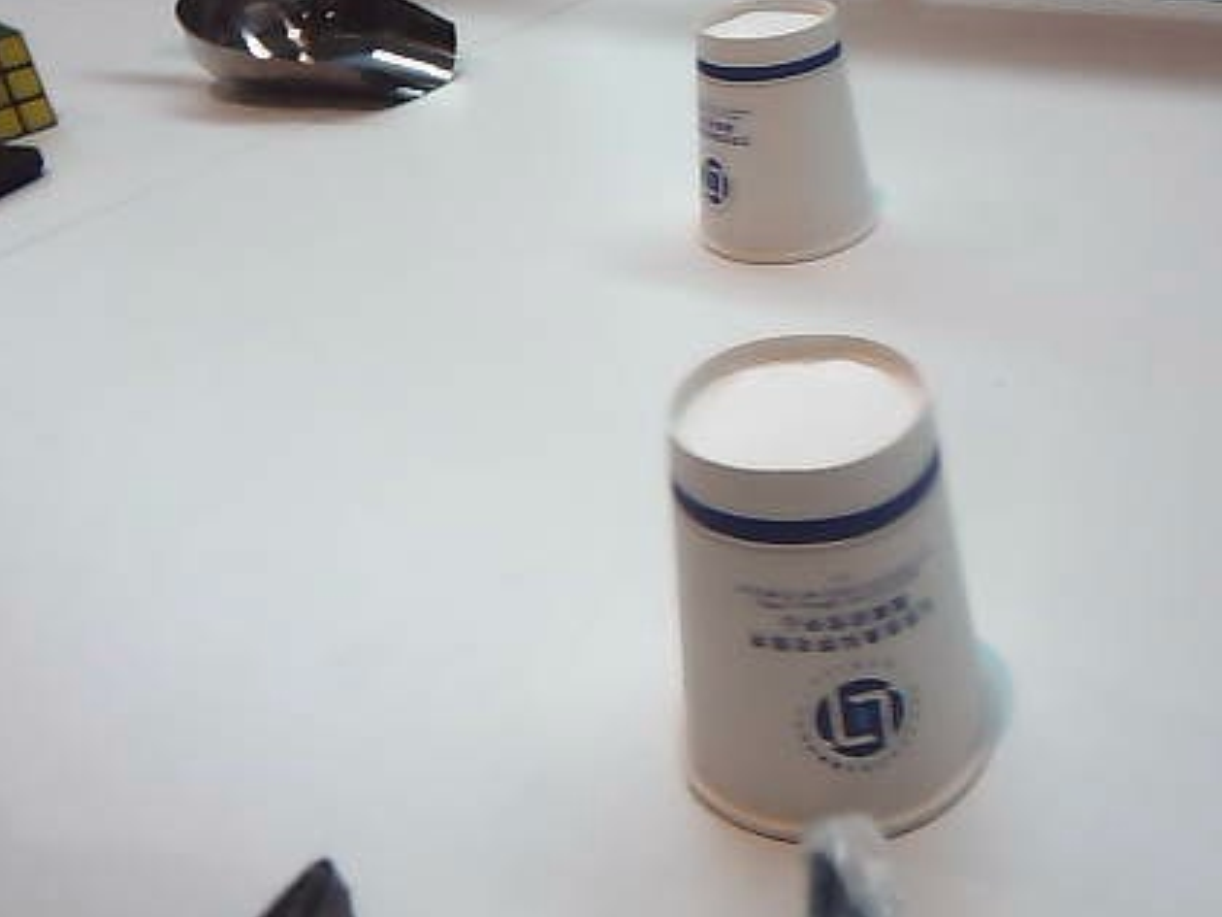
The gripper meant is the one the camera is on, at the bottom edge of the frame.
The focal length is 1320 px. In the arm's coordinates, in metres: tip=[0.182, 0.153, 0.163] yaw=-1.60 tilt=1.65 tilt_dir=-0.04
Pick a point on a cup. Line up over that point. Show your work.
Cup: pixel (833, 662)
Going straight down, the gripper lands: below the picture
Offset right in the picture ≈ 0.022 m
Offset up in the picture ≈ 0.137 m
Picture right, in the arm's axes = (cos(yaw), sin(yaw)) = (cos(-1.60), sin(-1.60)) = (-0.029, -1.000)
Picture up, in the arm's axes = (-sin(yaw), cos(yaw)) = (1.000, -0.029)
Move = offset right × picture right + offset up × picture up = 0.022 × (-0.029, -1.000) + 0.137 × (1.000, -0.029) = (0.136, -0.026) m
New position = tip + move = (0.182, 0.153) + (0.136, -0.026) = (0.318, 0.127) m
Distance to move = √(0.136² + (-0.026)²) = 0.138 m
Lined up before moving (within 0.02 m)? 0.138 ≥ 0.02, so no
